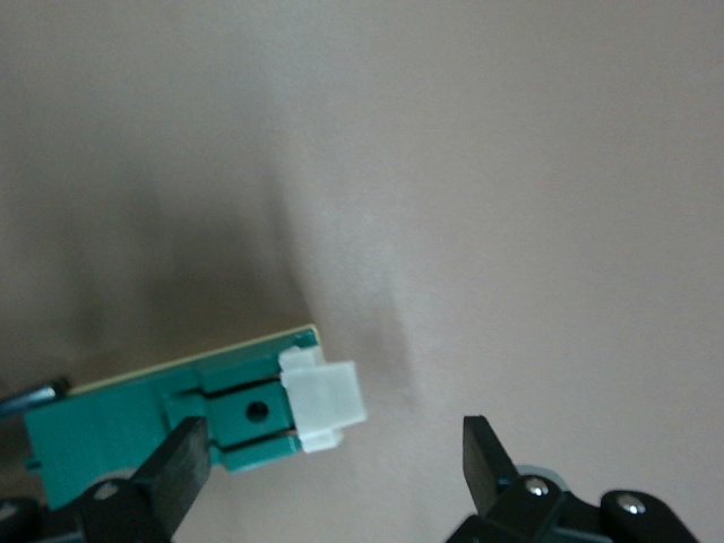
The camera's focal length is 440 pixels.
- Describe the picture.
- A teal plastic part with a white piece on its end is near the left of two black gripper fingers, against a plain light grey surface.
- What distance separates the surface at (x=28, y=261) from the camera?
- I'd estimate 0.19 metres.
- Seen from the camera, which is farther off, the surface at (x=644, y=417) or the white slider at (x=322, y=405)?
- The surface at (x=644, y=417) is the more distant one.
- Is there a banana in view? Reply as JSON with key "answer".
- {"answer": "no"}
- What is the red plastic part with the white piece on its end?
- The plastic part with the white piece on its end is teal green, not red, and I can't tell exactly what it is.
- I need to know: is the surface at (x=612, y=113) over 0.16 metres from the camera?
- Yep.
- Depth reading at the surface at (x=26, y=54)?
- Roughly 0.19 metres from the viewpoint.
